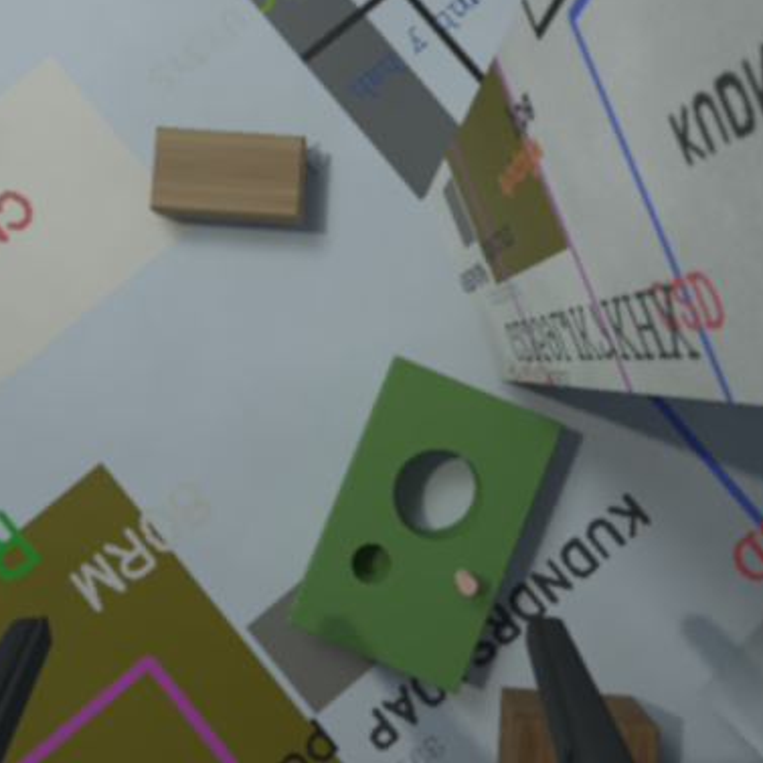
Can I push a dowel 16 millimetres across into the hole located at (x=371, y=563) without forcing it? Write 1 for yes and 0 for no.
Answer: 0
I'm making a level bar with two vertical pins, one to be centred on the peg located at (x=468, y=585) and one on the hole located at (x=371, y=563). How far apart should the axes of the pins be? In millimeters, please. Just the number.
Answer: 27
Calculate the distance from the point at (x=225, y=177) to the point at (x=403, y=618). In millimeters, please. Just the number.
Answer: 138
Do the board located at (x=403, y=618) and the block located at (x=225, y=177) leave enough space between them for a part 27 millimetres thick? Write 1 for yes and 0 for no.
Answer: 1
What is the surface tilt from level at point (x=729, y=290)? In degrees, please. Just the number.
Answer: 90
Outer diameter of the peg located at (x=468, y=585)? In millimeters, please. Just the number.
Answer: 5
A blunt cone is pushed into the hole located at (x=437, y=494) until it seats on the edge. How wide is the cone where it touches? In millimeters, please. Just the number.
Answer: 26
